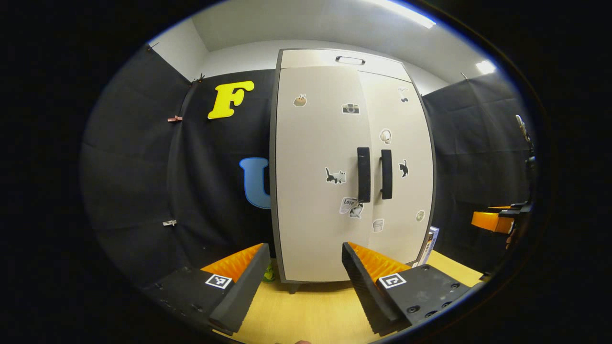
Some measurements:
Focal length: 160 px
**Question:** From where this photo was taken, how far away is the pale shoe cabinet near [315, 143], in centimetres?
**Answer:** 37.6 centimetres.

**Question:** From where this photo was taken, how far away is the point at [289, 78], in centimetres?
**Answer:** 38.2 centimetres.

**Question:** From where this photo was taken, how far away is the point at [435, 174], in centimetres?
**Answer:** 35.6 centimetres.

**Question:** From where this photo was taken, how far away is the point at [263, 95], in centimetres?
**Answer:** 78.7 centimetres.

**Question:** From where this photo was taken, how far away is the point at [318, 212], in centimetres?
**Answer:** 37.5 centimetres.

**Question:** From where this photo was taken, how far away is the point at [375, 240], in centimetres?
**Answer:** 37.2 centimetres.

